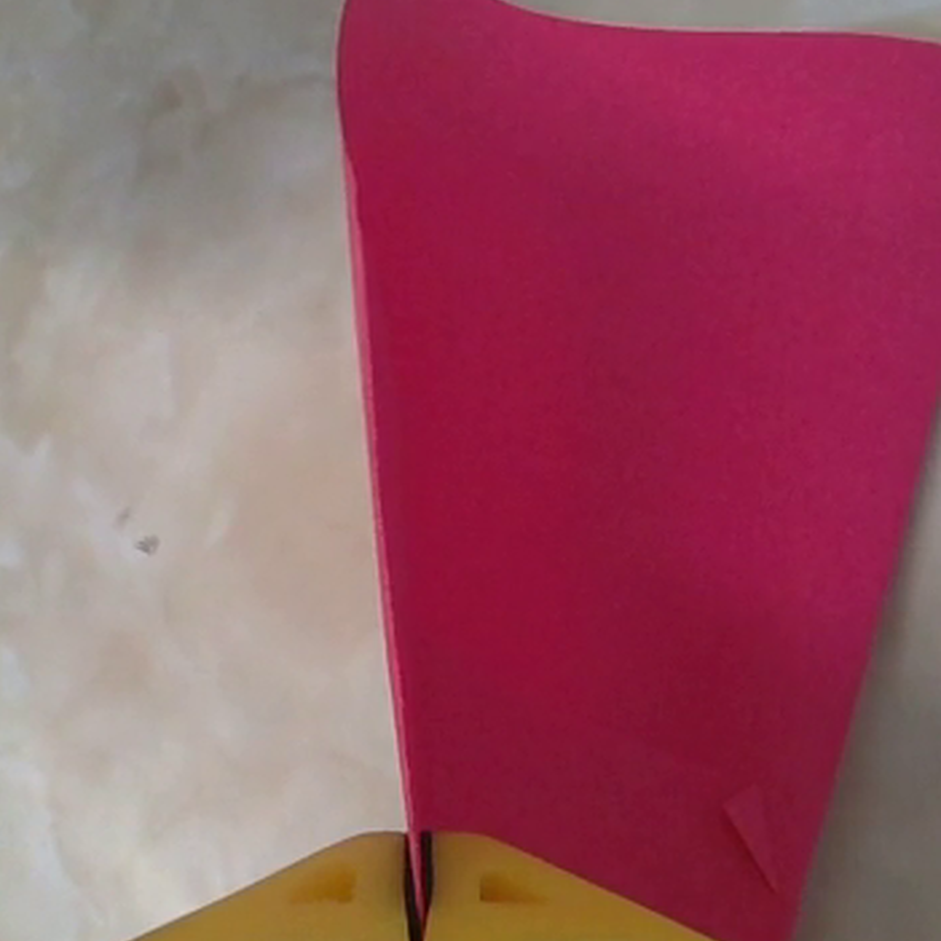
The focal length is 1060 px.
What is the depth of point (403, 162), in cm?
17.5
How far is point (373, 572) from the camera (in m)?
0.159
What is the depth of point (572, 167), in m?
0.159
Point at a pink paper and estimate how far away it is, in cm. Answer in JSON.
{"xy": [668, 261], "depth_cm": 14.5}
